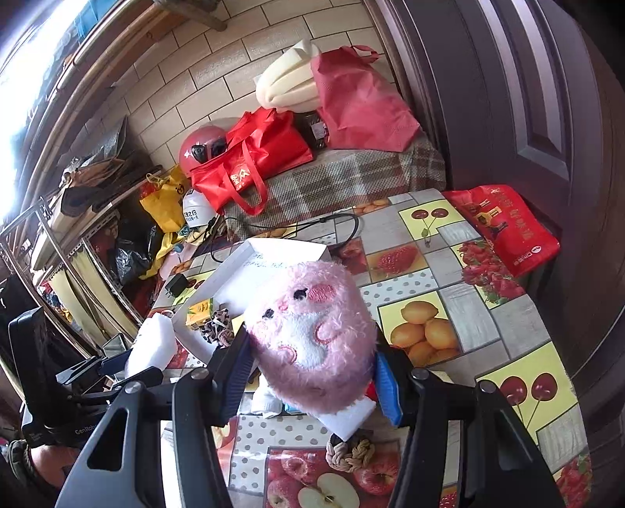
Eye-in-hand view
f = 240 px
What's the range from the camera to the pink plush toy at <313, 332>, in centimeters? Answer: That's 9 centimeters.
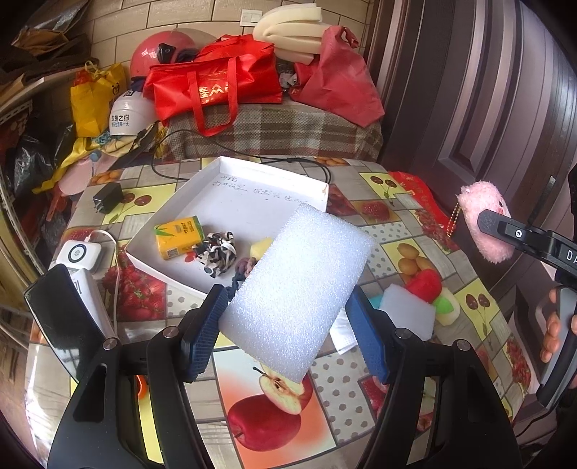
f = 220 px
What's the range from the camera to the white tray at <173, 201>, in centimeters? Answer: That's 35 centimeters.
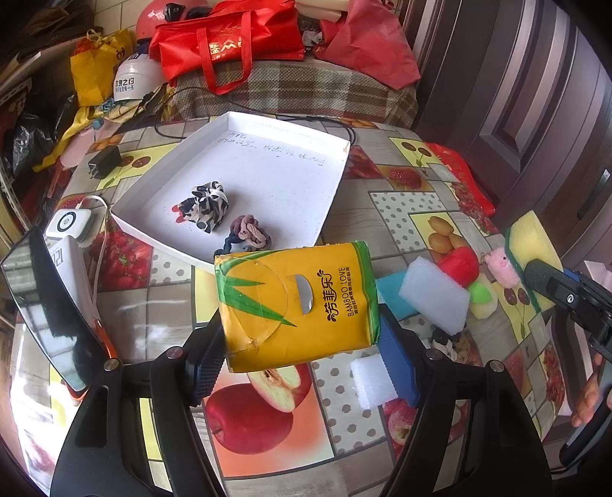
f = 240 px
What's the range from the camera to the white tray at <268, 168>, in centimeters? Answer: That's 36 centimeters.
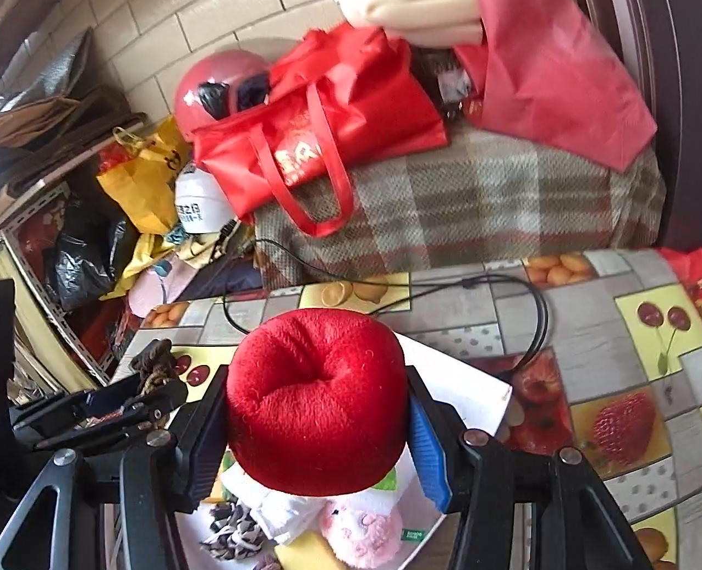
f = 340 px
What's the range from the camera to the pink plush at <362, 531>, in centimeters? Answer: That's 19 centimeters.
